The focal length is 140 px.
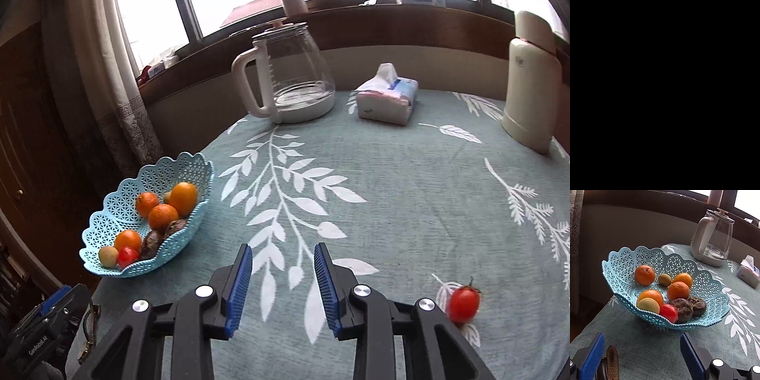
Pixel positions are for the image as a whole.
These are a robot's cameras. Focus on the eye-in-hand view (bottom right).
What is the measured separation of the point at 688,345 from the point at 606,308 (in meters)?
0.159

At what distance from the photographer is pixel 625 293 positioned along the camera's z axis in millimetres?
232

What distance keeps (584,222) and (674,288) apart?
85.6 cm

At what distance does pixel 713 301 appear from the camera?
0.829 feet

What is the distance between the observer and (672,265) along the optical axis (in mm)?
325

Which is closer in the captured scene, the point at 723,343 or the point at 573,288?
the point at 723,343

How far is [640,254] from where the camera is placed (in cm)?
29.8

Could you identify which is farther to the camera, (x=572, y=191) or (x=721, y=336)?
(x=572, y=191)

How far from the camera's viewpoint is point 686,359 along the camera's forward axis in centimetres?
9.6

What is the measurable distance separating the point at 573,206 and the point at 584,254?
0.367 meters

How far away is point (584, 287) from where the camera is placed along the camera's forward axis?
3.274 ft

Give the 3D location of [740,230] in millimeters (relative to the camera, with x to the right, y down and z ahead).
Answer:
(395, -280, 621)

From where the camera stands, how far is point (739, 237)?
0.639 meters

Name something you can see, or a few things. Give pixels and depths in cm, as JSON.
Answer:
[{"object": "table", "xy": [655, 378], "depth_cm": 13.6}]

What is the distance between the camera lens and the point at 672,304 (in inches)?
8.63

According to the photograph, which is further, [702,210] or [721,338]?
[702,210]

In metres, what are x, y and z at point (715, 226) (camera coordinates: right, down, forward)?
(0.183, -0.204, 0.450)

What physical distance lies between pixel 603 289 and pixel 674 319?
0.908m
